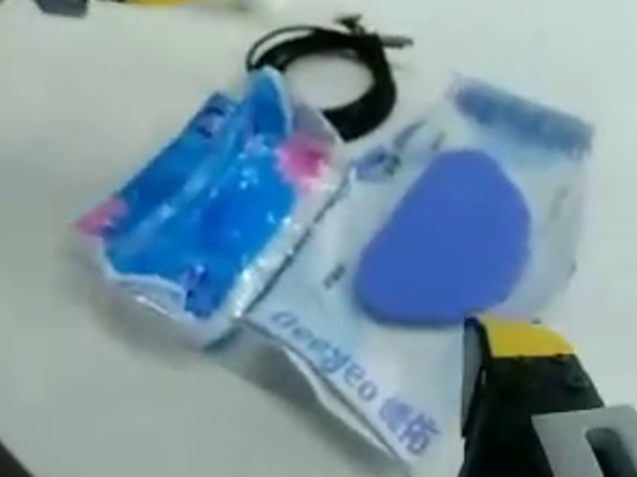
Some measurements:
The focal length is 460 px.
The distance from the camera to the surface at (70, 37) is 14.3 inches.
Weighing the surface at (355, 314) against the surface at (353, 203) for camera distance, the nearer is the surface at (355, 314).
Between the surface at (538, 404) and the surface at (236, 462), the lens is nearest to the surface at (538, 404).
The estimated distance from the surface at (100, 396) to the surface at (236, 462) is 2.8 inches.
